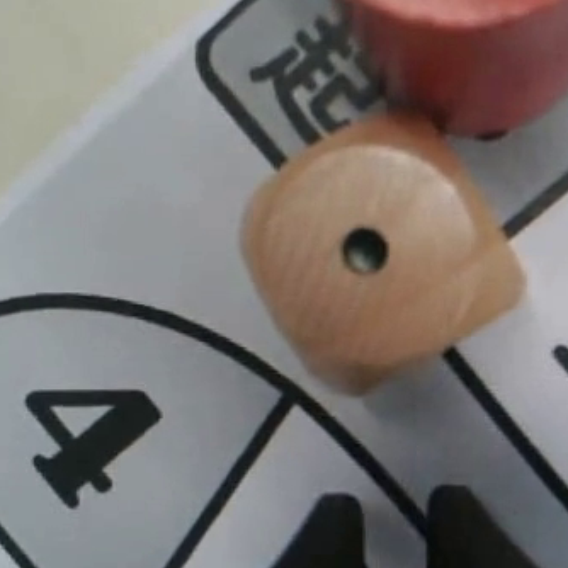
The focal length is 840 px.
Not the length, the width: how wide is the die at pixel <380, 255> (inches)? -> 1.1 in
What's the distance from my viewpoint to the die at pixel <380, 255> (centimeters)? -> 10.0 cm
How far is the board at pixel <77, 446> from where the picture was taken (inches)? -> 5.4 in
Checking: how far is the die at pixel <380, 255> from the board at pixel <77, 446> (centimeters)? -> 6.8 cm
